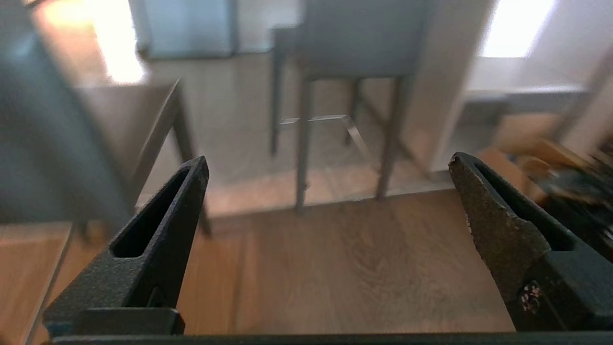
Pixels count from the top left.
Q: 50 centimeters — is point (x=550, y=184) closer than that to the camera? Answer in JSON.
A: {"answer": false}
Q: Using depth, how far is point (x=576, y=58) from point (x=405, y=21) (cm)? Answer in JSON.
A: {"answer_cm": 88.6}
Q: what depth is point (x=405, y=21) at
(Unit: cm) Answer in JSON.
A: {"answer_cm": 82.0}
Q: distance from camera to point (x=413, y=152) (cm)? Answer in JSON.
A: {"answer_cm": 138.8}
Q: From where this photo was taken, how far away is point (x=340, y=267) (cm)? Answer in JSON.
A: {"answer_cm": 100.9}
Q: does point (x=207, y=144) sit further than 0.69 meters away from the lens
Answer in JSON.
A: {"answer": true}
